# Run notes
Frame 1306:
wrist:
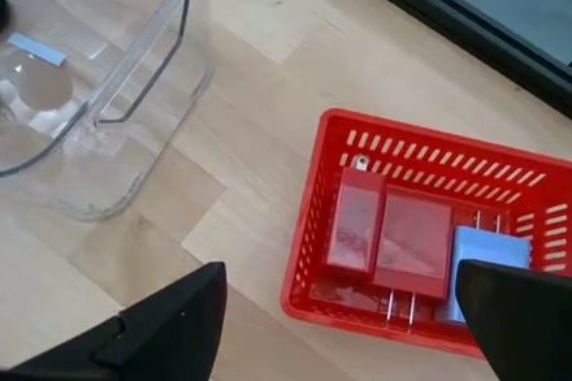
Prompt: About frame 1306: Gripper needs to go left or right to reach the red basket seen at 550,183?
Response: Right

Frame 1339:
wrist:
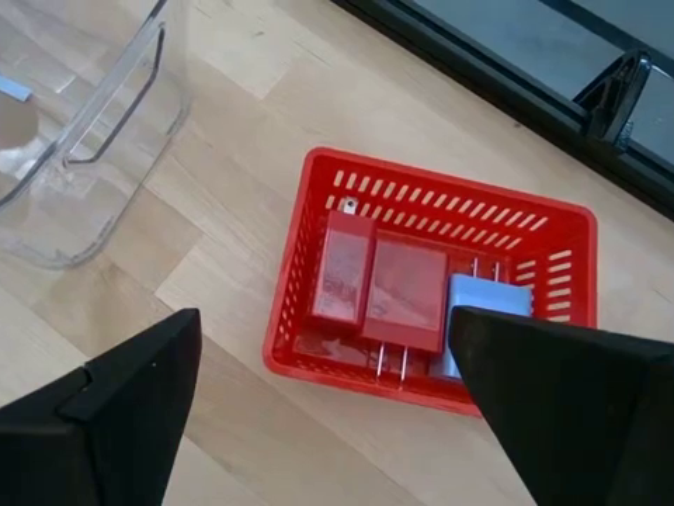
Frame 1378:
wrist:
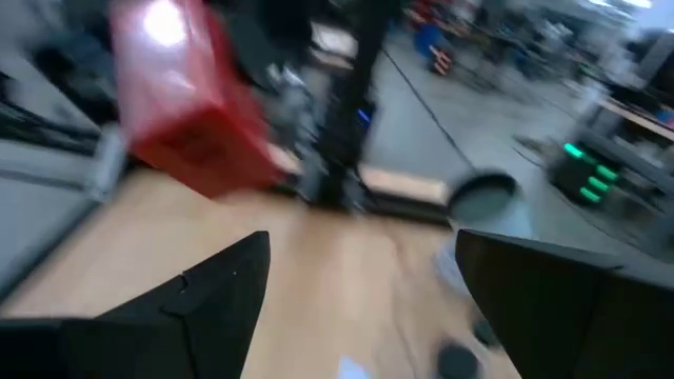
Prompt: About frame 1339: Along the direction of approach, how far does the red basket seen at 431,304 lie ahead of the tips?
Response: 121 mm

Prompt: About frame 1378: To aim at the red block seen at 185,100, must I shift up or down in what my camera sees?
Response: Up

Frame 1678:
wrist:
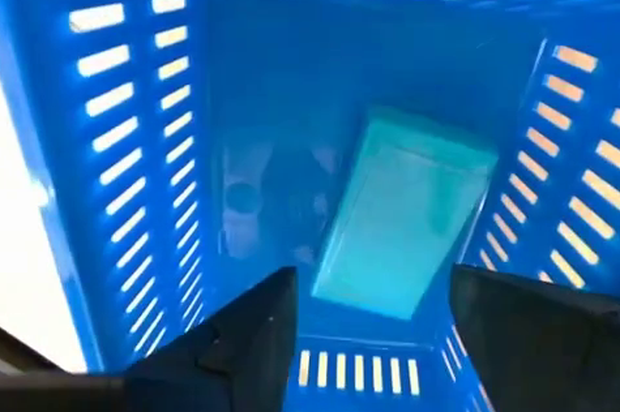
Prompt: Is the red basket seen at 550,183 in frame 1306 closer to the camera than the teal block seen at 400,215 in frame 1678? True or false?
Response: False

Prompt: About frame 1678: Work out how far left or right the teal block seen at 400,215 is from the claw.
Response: 6 mm right

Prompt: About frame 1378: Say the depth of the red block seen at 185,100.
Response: 86 mm

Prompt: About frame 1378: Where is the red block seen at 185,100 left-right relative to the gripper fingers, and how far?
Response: 48 mm left

